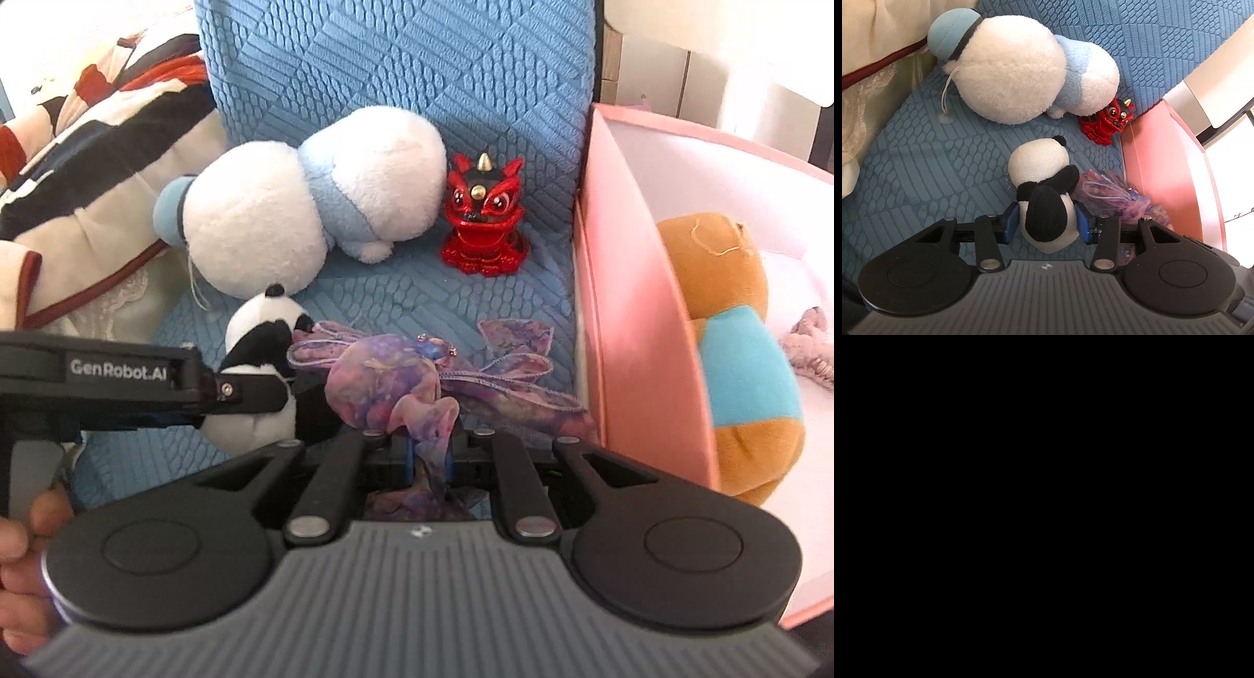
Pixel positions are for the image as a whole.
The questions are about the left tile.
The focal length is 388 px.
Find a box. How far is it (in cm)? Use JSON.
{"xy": [647, 292], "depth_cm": 14.5}
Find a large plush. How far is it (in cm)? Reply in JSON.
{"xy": [292, 209], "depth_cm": 25.1}
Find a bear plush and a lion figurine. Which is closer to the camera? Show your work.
Bear plush: pixel (730, 334), depth: about 15.3 cm
Lion figurine: pixel (483, 219), depth: about 26.5 cm
Comparison: 15.3 < 26.5
Answer: bear plush
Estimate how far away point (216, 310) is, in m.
0.288
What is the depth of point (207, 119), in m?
0.311
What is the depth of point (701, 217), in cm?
18.9
